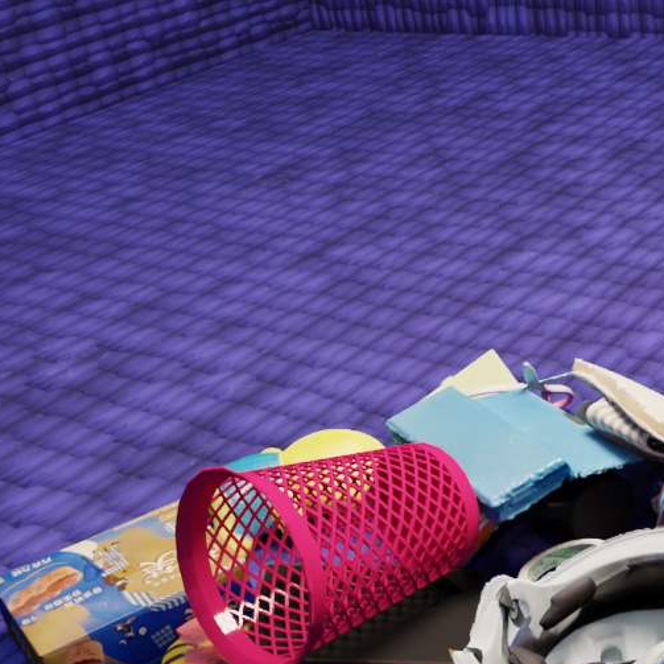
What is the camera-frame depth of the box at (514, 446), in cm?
121.5
